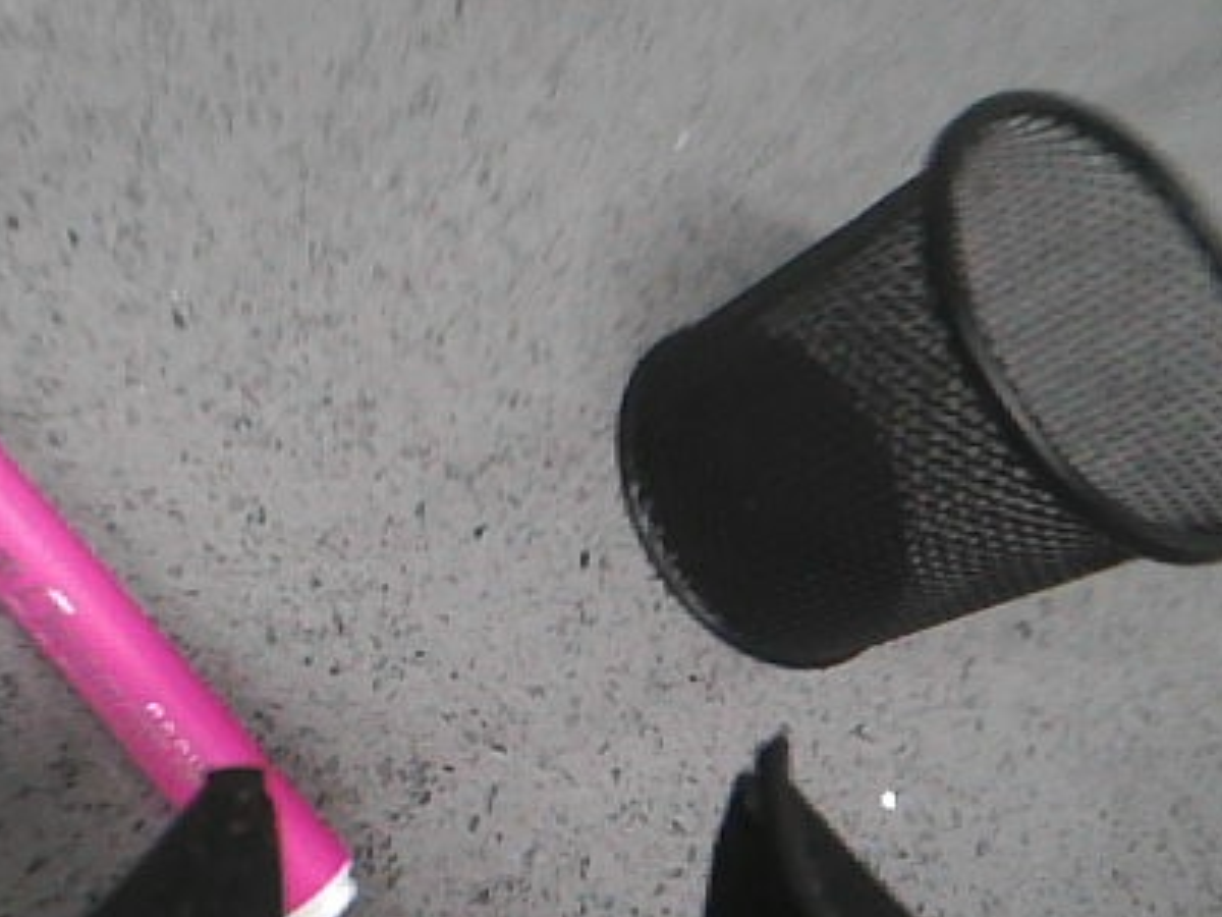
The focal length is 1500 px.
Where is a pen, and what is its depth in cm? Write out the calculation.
Pixel: (35, 563)
Opposite edges: (19, 620), (93, 556)
Size in pixels = sqrt((93 - 19)^2 + (620 - 556)^2) = 98 px
Actual size: about 1.5 cm
Depth = focal length * actual size / size in pixels = 1500 * 1.5 / 98 = 23.0 cm
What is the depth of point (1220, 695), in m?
0.400
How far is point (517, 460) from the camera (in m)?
0.305
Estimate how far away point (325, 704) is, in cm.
26.4
